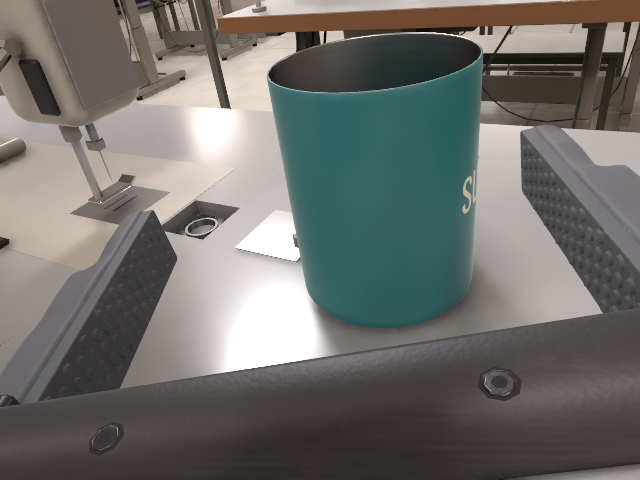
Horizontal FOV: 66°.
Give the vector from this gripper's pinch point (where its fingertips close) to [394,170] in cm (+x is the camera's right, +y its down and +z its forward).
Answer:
(2.9, -1.9, 7.0)

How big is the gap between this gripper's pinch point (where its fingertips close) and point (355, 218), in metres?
0.088

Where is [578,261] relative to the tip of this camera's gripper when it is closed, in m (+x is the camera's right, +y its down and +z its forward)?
(0.053, 0.017, -0.042)

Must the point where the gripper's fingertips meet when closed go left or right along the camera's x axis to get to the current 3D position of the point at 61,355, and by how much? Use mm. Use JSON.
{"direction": "left", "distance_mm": 59}

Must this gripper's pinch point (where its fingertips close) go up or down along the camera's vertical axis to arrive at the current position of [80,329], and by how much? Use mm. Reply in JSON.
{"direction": "down", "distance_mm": 32}

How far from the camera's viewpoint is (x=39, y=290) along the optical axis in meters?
0.355

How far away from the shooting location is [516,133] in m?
0.470

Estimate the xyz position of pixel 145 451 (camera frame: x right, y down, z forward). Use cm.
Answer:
(-2.2, 2.6, 6.2)

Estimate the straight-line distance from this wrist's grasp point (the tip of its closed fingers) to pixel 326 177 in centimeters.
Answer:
8.2

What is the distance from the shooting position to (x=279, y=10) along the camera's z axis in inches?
50.53

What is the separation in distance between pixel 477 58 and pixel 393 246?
0.333 ft

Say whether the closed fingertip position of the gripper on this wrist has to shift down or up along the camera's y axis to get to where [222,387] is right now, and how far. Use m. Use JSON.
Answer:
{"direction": "down", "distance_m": 0.033}

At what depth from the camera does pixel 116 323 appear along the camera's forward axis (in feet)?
0.405

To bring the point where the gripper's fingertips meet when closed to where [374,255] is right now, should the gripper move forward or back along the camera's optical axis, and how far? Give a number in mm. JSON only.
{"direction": "forward", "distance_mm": 97}

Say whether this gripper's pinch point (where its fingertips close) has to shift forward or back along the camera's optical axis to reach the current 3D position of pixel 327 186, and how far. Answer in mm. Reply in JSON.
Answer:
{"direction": "forward", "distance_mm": 83}

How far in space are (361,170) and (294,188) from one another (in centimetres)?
4.7

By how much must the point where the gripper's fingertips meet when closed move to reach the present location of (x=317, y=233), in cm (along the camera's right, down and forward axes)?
(-0.5, 0.9, 10.6)

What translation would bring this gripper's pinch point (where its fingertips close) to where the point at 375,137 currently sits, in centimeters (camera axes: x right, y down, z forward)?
(2.0, -3.2, 6.1)

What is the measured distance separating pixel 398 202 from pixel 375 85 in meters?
0.107

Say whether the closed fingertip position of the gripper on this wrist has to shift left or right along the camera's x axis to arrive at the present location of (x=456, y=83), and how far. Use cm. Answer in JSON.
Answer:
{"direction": "right", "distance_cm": 5.4}
